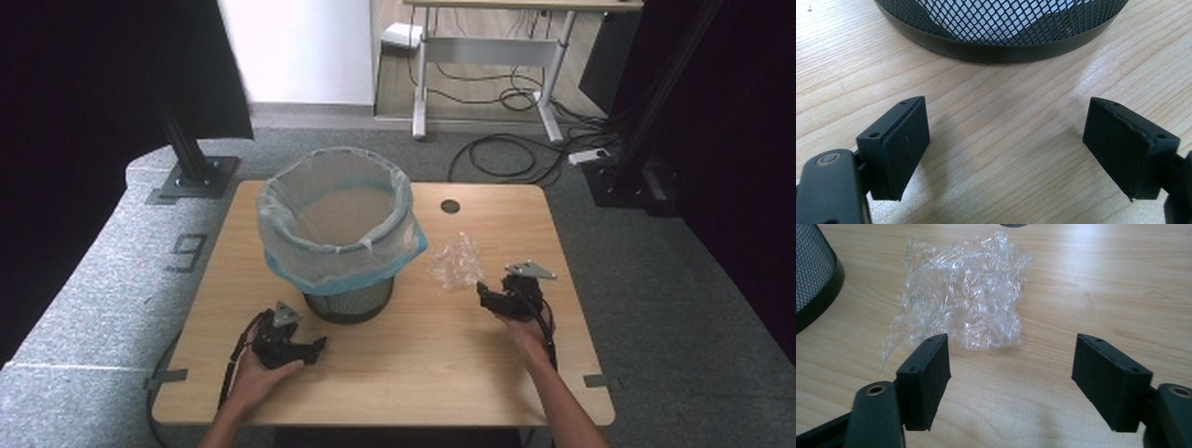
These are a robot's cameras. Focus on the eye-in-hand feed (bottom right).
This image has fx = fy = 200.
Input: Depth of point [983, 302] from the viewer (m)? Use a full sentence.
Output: Looking through the camera, point [983, 302] is about 0.190 metres away.
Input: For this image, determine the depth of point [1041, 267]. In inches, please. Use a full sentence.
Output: Point [1041, 267] lies at roughly 9.2 inches from the camera.
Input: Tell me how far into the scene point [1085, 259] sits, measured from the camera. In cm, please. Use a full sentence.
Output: The distance between the lens and point [1085, 259] is 23.9 centimetres.
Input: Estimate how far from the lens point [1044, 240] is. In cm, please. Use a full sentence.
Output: Measured from the camera, point [1044, 240] is 26.9 centimetres away.
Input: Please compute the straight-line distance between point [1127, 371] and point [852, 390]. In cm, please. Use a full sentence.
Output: The real-world distance between point [1127, 371] and point [852, 390] is approximately 18.0 centimetres.
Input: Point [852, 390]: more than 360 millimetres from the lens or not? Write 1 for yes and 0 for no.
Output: 0
